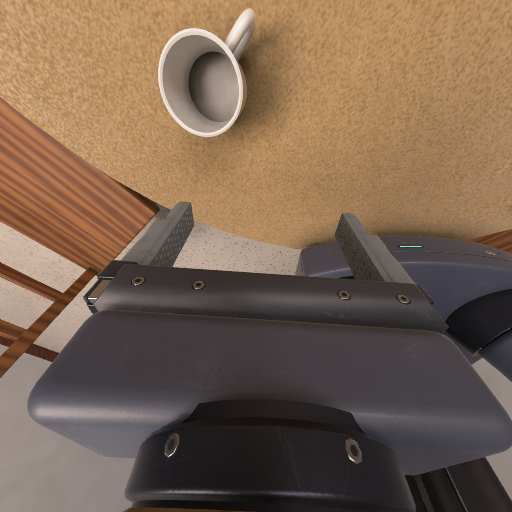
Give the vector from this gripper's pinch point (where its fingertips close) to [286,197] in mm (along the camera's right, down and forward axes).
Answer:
(46, -74, 207)

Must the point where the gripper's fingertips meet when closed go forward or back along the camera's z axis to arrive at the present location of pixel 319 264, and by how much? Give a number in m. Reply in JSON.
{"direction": "forward", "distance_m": 0.200}

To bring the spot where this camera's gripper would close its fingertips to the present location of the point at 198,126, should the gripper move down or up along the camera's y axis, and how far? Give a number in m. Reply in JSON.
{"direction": "up", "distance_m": 0.126}

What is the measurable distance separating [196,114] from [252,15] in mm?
118

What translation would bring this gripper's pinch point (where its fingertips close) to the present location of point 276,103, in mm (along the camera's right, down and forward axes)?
(21, -180, 125)

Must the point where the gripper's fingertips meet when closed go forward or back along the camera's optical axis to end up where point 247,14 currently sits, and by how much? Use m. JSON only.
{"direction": "forward", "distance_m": 0.027}

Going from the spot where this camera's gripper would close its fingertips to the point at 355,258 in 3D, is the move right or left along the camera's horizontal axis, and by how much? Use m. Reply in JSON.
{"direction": "right", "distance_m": 0.053}

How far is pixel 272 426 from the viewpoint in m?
0.036

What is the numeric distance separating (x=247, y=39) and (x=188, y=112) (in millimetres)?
99

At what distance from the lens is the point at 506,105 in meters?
0.279

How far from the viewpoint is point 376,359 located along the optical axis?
5.5 centimetres

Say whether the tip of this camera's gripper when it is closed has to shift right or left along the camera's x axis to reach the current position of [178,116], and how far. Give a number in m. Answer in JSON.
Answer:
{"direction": "left", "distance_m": 0.092}

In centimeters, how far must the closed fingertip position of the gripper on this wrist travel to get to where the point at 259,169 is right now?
21.1

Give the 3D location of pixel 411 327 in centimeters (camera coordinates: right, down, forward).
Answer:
(4.9, 2.2, 6.5)

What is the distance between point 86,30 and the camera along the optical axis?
250 mm

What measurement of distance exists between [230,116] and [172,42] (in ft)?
0.361

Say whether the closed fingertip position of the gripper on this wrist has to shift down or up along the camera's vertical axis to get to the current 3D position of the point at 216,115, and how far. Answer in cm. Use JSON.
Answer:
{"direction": "up", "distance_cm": 16.7}

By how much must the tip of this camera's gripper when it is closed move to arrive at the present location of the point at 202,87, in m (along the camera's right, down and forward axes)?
(-0.077, -0.192, 0.113)

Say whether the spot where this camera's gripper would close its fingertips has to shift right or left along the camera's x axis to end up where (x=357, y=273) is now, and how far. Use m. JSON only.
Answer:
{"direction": "right", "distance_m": 0.053}

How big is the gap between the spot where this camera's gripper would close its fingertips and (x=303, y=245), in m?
0.283
